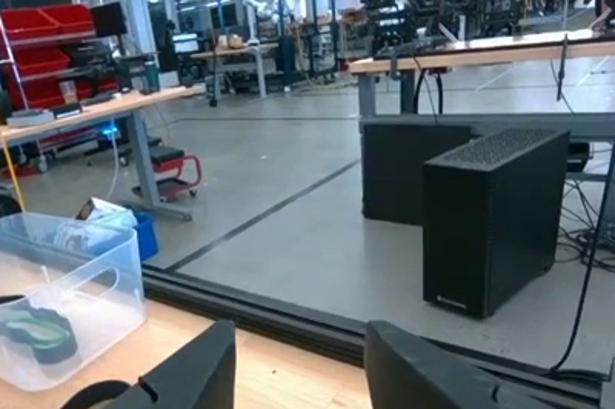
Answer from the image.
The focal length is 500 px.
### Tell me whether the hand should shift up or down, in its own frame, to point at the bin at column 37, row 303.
Shift down.

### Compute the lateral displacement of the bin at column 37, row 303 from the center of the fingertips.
157 mm to the left.

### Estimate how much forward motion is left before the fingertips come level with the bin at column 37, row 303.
Close to 210 mm.

